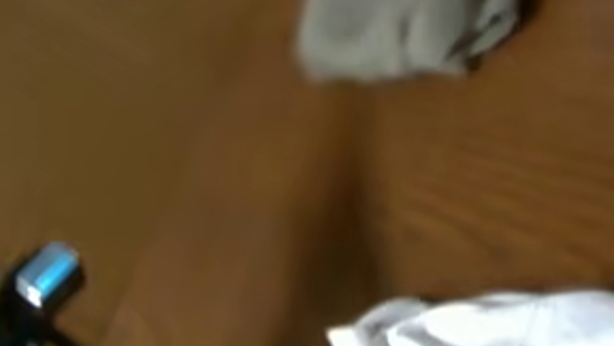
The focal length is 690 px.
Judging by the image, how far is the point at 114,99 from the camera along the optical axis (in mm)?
960

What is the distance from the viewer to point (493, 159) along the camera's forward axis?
17.26 inches

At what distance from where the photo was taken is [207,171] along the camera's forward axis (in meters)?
0.899

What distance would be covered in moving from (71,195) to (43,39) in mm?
213

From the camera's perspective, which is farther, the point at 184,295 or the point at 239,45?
the point at 239,45

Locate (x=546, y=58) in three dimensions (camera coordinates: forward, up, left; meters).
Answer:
(0.439, 0.070, -0.148)

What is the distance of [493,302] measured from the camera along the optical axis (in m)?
0.349

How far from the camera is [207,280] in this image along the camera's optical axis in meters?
0.740

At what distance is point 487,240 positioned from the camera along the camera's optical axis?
41.1 centimetres

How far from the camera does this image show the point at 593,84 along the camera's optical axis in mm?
396

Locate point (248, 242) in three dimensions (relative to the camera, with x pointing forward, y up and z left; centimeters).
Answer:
(69.7, -7.1, 6.0)

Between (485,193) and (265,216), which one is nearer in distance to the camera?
(485,193)

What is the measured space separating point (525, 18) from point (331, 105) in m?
0.237

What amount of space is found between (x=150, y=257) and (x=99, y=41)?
0.304m

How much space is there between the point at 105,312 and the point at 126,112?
0.952ft

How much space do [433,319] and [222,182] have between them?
50.5 cm

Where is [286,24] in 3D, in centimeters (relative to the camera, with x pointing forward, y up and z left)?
(89.2, 18.7, 2.7)

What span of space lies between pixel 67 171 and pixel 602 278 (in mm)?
779

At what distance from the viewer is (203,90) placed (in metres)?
1.006

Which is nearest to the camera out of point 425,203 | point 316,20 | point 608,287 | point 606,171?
point 608,287

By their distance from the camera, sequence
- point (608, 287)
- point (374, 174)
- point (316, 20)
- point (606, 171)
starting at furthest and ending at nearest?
point (316, 20), point (374, 174), point (606, 171), point (608, 287)

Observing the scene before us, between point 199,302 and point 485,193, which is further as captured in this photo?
point 199,302

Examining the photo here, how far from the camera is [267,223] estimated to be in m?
0.676
